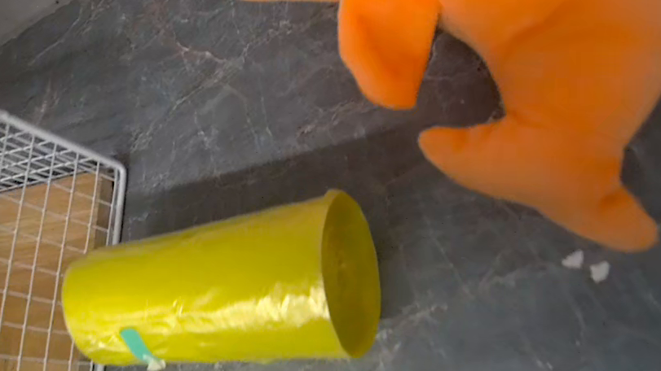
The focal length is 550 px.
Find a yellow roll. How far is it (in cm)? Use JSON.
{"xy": [257, 286], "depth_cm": 18.2}
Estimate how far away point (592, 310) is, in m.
0.163
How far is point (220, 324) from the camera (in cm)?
19.2
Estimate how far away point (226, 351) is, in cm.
19.7
